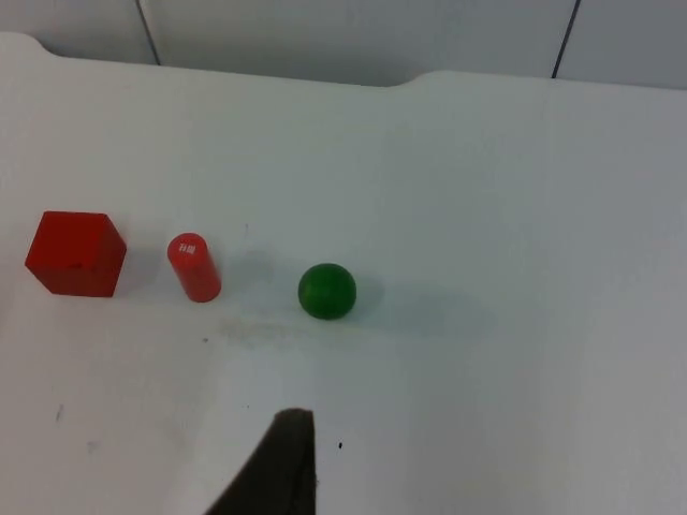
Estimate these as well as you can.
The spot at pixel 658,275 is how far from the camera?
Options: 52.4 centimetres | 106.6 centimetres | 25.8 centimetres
52.4 centimetres
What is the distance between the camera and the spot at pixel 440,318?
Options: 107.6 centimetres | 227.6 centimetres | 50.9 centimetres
50.9 centimetres
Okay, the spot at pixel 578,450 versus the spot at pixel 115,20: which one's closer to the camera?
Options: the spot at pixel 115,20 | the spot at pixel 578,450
the spot at pixel 578,450
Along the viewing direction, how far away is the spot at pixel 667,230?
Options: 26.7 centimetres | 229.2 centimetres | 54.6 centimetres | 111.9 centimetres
54.6 centimetres
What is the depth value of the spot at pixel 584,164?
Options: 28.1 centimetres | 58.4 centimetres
58.4 centimetres
